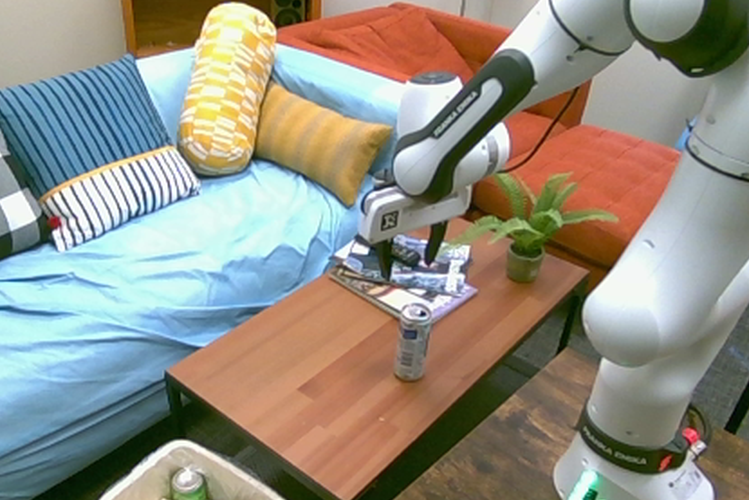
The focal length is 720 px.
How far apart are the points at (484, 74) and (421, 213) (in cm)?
34.5
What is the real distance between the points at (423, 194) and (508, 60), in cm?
20.6
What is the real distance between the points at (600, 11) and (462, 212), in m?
0.49
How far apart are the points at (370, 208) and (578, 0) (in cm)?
44.1
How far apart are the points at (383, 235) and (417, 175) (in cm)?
20.7
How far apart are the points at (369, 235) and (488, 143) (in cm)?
23.9
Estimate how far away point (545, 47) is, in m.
0.79
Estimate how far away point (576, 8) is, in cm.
74.2
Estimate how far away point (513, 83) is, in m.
0.81
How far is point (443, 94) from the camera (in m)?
0.99
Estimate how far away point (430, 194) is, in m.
0.94
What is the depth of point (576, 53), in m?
0.78
